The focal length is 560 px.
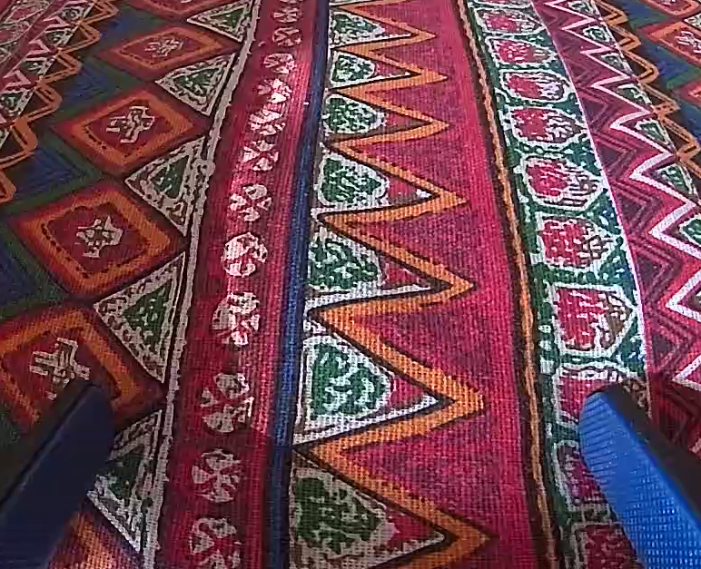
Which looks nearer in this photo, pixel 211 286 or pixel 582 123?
pixel 211 286

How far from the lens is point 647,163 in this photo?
14.2cm

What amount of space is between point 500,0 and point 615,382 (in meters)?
0.148

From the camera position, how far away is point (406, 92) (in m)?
0.152

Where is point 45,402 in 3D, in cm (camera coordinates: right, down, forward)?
(-6.1, 2.5, 10.0)

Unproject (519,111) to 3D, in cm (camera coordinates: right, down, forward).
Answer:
(4.9, -4.9, 15.0)

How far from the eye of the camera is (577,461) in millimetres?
99

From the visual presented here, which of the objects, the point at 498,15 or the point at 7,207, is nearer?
the point at 7,207

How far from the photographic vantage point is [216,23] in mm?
169

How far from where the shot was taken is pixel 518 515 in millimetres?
94

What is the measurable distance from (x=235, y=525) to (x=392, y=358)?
0.145 feet

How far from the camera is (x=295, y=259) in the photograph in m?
0.121

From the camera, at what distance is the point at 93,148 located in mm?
137

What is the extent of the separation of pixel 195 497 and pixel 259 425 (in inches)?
0.73

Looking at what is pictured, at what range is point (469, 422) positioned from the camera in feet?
0.339

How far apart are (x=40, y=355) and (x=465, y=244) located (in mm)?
97

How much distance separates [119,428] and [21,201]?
69 mm

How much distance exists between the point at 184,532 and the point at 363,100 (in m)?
0.117

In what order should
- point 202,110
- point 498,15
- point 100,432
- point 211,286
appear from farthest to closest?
point 498,15
point 202,110
point 211,286
point 100,432

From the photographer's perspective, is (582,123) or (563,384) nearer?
(563,384)

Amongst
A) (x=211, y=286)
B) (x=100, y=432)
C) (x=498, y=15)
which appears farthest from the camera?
(x=498, y=15)

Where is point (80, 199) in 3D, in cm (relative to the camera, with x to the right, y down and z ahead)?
(-6.8, -2.0, 12.7)

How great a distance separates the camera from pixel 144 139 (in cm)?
13.9
